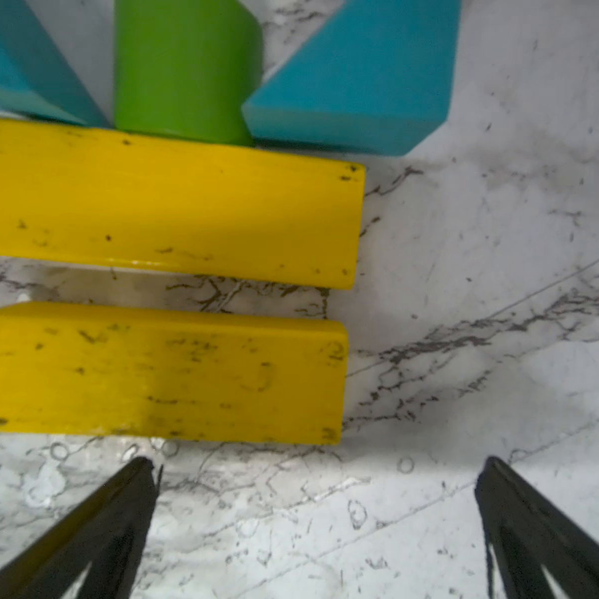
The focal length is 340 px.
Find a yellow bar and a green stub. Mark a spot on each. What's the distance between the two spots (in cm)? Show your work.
Yellow bar: pixel (86, 196), depth ≈ 7.7 cm
Green stub: pixel (186, 44), depth ≈ 7.3 cm
Gap in the image plane ≈ 3.9 cm
Depth gap = 7.7 - 7.3 = 0.4 cm
Total distance = sqrt(gap in the image plane^2 + depth gap^2) = sqrt(3.9^2 + 0.4^2) = 3.9 cm
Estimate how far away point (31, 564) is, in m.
0.061
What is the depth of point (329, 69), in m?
0.063
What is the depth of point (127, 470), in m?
0.087
